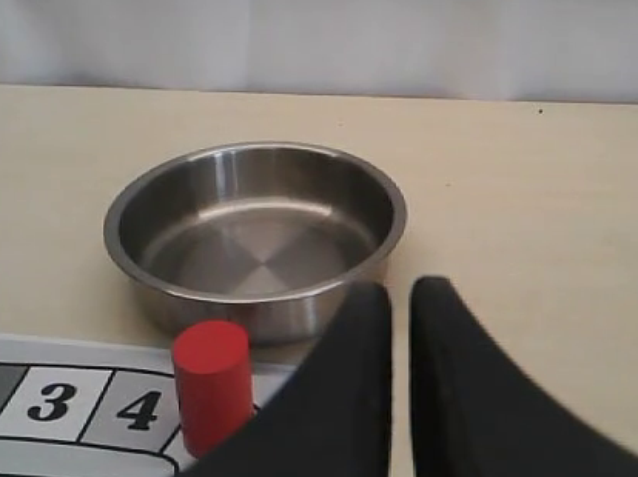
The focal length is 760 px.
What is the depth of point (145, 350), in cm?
41.3
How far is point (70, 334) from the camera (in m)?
0.425
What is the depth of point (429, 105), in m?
0.705
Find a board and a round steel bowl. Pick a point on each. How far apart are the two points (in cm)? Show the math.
Board: at (17, 439), depth ~ 36.3 cm
Round steel bowl: at (253, 236), depth ~ 50.9 cm
Gap in the image plane ~ 12.0 cm
Depth gap = 50.9 - 36.3 = 14.6 cm
Total distance = sqrt(gap in the image plane**2 + depth gap**2) = sqrt(12.0**2 + 14.6**2) = 18.9 cm
